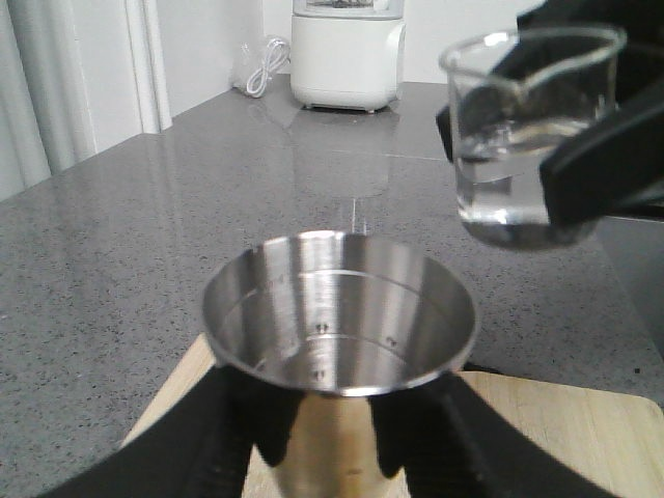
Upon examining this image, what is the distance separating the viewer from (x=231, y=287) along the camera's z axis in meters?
0.097

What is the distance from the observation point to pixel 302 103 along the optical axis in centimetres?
102.6

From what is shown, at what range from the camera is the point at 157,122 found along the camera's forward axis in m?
0.822

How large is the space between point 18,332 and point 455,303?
367 millimetres

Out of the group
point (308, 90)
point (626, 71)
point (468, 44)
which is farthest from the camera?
point (308, 90)

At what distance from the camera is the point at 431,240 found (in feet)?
1.666

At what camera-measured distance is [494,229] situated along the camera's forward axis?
159 mm

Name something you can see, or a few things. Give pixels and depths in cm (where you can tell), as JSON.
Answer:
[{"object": "beaker", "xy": [529, 134]}, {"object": "white appliance", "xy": [348, 51], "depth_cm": 90.7}, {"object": "steel jigger", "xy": [341, 312], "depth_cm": 11.1}]

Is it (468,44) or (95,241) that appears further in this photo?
(95,241)

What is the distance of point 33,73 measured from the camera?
608mm

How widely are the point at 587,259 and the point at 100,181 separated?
1.790 feet

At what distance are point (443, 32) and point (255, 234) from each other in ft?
2.998

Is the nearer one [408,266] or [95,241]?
[408,266]

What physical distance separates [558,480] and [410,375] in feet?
0.137

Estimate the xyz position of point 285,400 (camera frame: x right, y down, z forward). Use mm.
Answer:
(-6, 24, 70)

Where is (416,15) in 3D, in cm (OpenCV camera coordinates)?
(19.7, -50.0, 120.6)

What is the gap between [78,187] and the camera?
60.1cm

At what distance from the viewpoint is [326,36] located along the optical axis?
2.968 feet
